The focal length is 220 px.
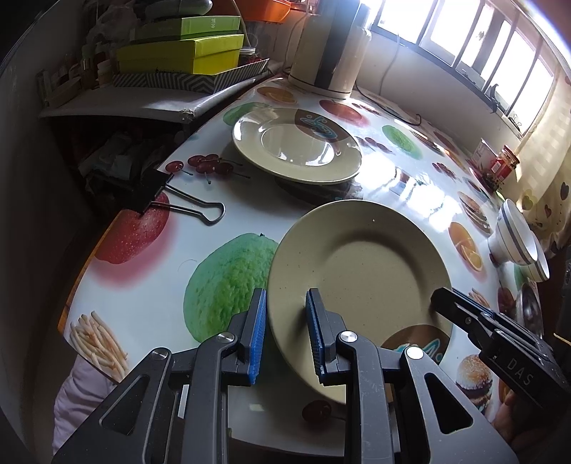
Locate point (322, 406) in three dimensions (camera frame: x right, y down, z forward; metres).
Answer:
(0.025, 0.106, 0.108)

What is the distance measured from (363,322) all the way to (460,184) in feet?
1.25

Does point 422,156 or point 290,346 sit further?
point 422,156

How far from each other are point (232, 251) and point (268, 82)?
0.38 m

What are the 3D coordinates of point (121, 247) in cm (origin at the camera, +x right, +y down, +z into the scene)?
(-12.7, 0.7, 13.6)

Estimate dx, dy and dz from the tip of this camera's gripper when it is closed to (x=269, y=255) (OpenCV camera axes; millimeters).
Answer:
(-10, -23, 30)

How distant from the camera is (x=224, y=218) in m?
0.17

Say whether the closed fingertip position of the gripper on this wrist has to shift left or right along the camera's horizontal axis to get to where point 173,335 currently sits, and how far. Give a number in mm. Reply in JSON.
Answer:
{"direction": "left", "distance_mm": 69}

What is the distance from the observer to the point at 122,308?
0.373 ft

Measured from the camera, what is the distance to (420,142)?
1.189ft

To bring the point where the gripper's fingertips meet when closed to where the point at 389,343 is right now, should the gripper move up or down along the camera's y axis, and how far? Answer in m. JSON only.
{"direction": "down", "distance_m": 0.035}

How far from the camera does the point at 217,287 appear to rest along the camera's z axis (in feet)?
0.46

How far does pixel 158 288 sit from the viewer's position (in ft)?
0.42

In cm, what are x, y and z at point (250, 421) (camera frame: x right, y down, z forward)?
(-2.0, 10.9, 9.6)

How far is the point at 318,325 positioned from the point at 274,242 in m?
0.09

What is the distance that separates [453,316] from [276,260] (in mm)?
132

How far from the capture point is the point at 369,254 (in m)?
0.15

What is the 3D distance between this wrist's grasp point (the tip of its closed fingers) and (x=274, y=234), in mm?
56

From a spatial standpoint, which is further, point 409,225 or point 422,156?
point 422,156

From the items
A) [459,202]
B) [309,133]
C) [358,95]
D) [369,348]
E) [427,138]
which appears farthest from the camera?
[358,95]

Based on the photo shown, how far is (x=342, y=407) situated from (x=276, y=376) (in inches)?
1.97

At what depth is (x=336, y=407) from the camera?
10.8 cm

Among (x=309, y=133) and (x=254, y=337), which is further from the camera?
(x=309, y=133)

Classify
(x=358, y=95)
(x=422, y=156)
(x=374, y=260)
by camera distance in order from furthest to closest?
(x=358, y=95) > (x=422, y=156) > (x=374, y=260)

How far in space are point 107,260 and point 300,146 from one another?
22.0cm

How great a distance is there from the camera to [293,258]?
135 mm

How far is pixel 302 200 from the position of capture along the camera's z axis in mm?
196
